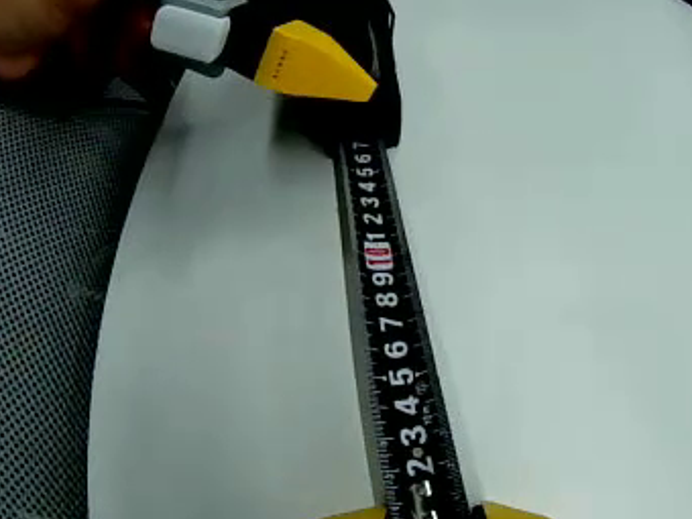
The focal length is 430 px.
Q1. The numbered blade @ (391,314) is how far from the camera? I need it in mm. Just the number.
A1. 144

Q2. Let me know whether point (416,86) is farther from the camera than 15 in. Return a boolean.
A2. false

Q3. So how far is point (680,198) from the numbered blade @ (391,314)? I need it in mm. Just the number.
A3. 143

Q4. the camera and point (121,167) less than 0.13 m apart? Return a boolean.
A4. false

